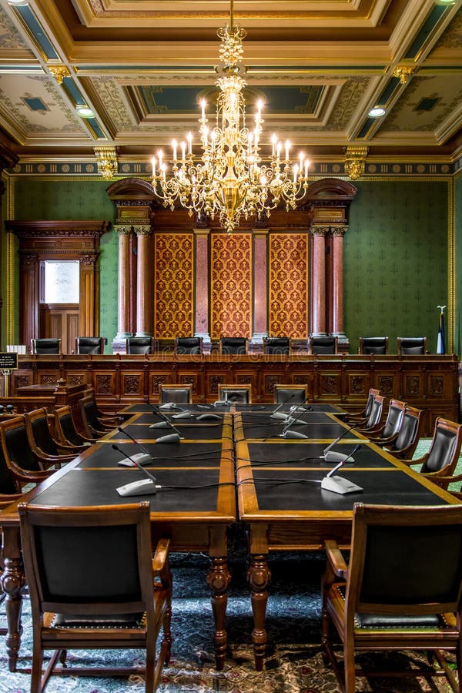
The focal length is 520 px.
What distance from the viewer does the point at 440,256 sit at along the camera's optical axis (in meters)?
9.95

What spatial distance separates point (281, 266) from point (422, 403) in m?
3.98

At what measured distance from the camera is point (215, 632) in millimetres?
1983

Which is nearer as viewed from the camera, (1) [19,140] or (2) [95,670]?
(2) [95,670]

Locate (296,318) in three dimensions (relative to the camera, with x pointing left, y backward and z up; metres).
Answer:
(-1.27, -10.01, 0.54)

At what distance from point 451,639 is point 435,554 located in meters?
0.30

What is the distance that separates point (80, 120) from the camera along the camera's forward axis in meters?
8.48

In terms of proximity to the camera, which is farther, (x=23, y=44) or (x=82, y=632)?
(x=23, y=44)

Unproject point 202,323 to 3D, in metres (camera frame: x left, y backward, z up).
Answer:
(0.55, -9.90, 0.43)

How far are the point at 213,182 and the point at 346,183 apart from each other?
5.08 metres

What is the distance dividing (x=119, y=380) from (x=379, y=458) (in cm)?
496

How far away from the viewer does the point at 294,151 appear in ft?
31.6

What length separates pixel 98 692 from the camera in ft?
6.40

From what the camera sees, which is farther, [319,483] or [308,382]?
[308,382]

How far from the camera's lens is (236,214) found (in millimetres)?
5703

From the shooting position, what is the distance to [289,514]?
1915 millimetres

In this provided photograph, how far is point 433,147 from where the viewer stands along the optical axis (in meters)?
9.58

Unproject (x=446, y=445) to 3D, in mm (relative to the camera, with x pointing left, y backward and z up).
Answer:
(-1284, -3100, -590)

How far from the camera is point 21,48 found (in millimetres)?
6387

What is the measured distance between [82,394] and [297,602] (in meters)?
3.52

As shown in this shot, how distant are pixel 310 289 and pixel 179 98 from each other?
13.4 feet

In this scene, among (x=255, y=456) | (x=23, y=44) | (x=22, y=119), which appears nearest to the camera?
(x=255, y=456)

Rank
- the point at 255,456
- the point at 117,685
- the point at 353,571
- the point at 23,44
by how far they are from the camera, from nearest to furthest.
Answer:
the point at 353,571
the point at 117,685
the point at 255,456
the point at 23,44
